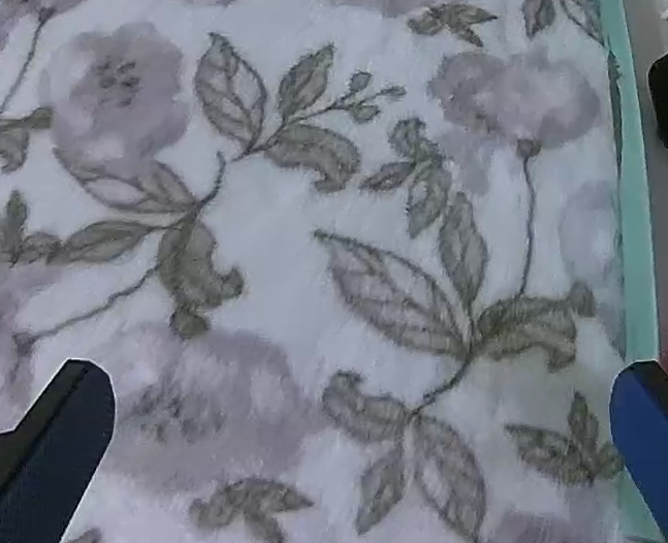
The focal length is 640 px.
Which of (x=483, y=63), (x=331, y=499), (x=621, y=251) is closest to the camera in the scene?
(x=331, y=499)

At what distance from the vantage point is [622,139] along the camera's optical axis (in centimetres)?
21.9

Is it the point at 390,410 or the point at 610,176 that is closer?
the point at 390,410

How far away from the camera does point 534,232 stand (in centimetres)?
21.5

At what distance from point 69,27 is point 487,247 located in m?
0.200

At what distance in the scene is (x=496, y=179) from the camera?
0.727 ft

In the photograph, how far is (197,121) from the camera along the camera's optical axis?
0.762 ft

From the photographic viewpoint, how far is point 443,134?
228mm

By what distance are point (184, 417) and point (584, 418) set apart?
0.131m

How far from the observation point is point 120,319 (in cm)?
21.0

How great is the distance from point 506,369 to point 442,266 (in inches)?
1.60

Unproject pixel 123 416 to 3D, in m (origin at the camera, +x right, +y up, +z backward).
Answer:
(-0.070, -0.050, -0.201)

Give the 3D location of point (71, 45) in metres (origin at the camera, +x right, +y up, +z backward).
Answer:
(-0.115, 0.094, -0.246)

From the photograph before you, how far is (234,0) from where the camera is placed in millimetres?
249

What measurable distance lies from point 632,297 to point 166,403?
0.515 ft

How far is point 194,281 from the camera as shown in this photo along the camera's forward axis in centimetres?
21.4

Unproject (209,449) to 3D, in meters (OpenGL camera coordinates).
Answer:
(-0.040, -0.058, -0.197)

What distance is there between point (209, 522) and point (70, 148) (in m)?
0.148

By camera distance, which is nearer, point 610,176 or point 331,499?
point 331,499

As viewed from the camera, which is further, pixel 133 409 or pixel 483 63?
pixel 483 63

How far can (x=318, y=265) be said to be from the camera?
21.4 centimetres

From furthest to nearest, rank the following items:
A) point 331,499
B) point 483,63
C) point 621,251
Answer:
point 483,63, point 621,251, point 331,499

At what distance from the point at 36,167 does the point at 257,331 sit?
0.111 m
